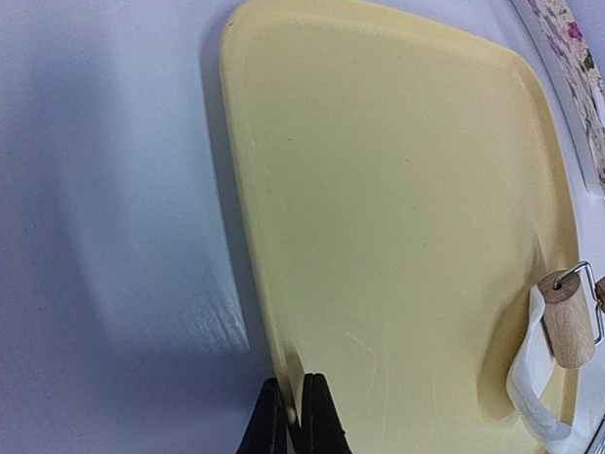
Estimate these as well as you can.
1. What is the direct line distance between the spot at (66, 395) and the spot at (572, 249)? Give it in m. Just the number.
0.288
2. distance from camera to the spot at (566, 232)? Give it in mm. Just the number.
186
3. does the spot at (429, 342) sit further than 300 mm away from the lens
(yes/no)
No
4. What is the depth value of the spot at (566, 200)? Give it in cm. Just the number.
18.7
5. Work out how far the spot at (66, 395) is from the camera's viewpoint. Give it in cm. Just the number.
7.3
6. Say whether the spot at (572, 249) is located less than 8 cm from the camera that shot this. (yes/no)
No
